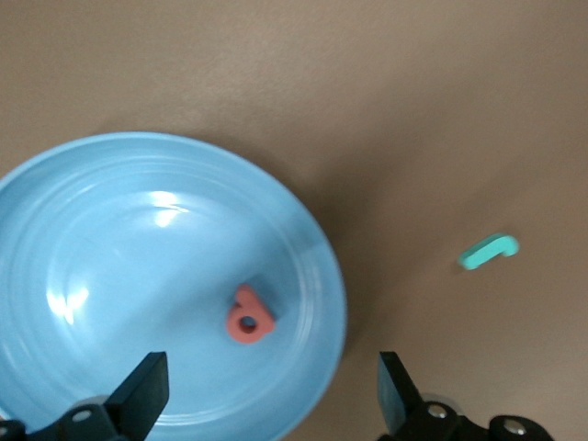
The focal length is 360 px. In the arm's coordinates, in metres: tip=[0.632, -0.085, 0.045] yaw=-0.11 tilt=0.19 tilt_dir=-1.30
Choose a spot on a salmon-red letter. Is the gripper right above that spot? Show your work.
Salmon-red letter: at (248, 317)
Spot straight below the gripper: (273, 312)
Offset right in the picture: about -0.015 m
Offset up in the picture: about -0.004 m
Picture right, in the arm's axes = (cos(yaw), sin(yaw)) = (cos(-0.11), sin(-0.11)) = (0.994, -0.110)
Picture up, in the arm's axes = (-sin(yaw), cos(yaw)) = (0.110, 0.994)
Move = offset right * picture right + offset up * picture up = -0.015 * (0.994, -0.110) + (-0.004) * (0.110, 0.994) = (-0.015, -0.002) m
Target = tip + move = (0.632, -0.085) + (-0.015, -0.002) = (0.617, -0.087) m
Length of the move = sqrt((-0.015)^2 + (-0.002)^2) = 0.015 m
Lined up (within 0.02 m)? 0.015 < 0.02, so yes
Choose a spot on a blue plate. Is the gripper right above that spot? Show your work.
Blue plate: at (109, 231)
Spot straight below the gripper: (273, 312)
Offset right in the picture: about -0.086 m
Offset up in the picture: about 0.051 m
Picture right, in the arm's axes = (cos(yaw), sin(yaw)) = (cos(-0.11), sin(-0.11)) = (0.994, -0.110)
Picture up, in the arm's axes = (-sin(yaw), cos(yaw)) = (0.110, 0.994)
Move = offset right * picture right + offset up * picture up = -0.086 * (0.994, -0.110) + 0.051 * (0.110, 0.994) = (-0.080, 0.060) m
Target = tip + move = (0.632, -0.085) + (-0.080, 0.060) = (0.552, -0.025) m
Length of the move = sqrt((-0.080)^2 + 0.060^2) = 0.100 m
Lined up (within 0.02 m)? 0.100 >= 0.02, so no
